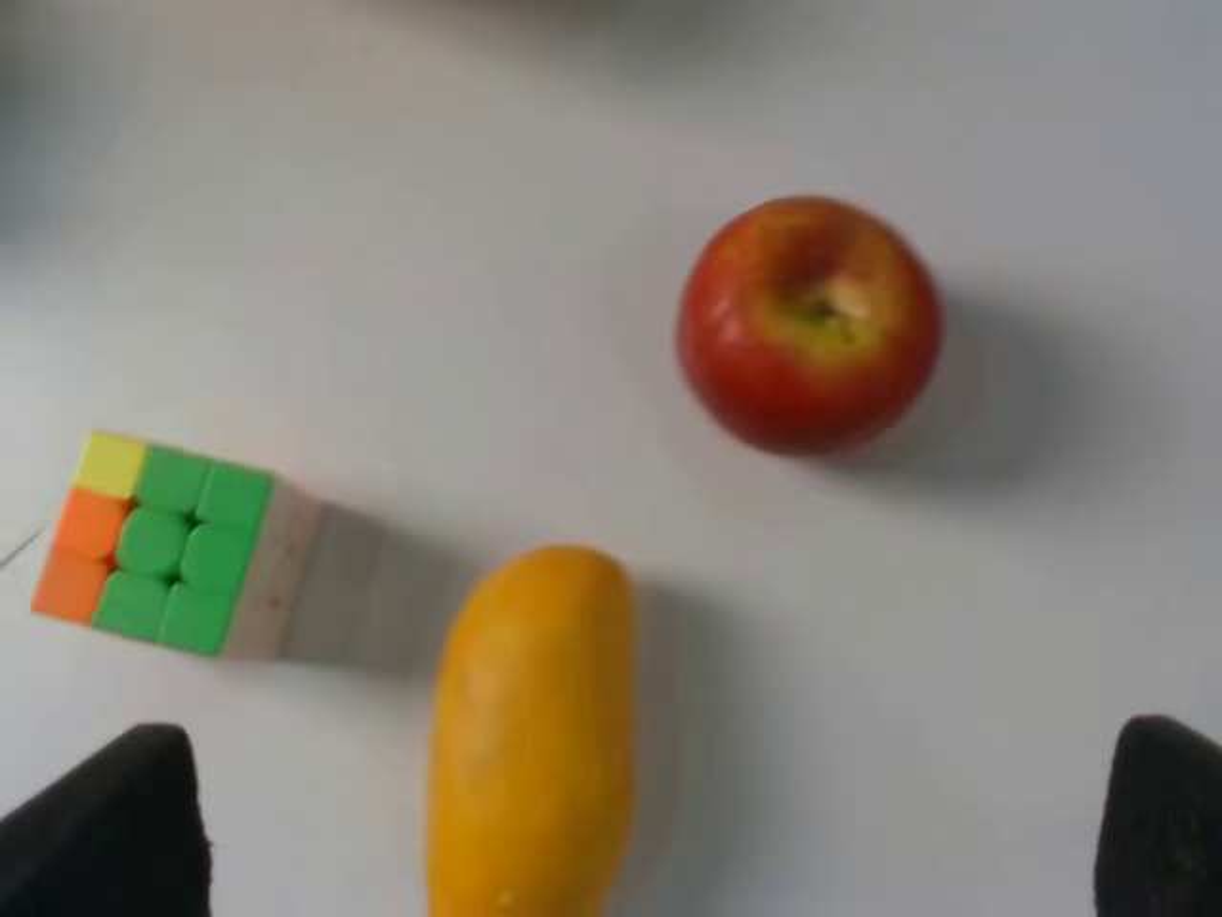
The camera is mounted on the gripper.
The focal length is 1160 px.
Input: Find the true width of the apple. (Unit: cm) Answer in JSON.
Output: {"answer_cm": 8.2}
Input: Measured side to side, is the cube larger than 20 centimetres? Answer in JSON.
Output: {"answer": false}
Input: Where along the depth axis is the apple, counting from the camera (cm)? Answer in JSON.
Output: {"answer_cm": 36.1}
